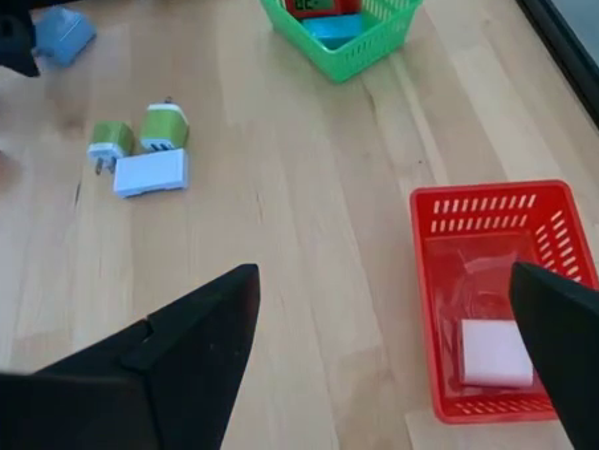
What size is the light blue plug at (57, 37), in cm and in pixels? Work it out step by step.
Real size: about 6.0 cm
Opposite edges: (43, 54), (79, 14)
Apparent size = sqrt((79 - 43)^2 + (54 - 14)^2) = 54 px
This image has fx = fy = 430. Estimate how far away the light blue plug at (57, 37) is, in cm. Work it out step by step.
Distance = focal length * real size / apparent size = 430 * 6.0 / 54 = 47.8 cm
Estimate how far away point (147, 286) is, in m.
0.352
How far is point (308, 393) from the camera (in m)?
0.307
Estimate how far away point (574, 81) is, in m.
0.414
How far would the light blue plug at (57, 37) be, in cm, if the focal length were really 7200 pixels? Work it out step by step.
Distance = focal length * real size / apparent size = 7200 * 6.0 / 54 = 800.0 cm
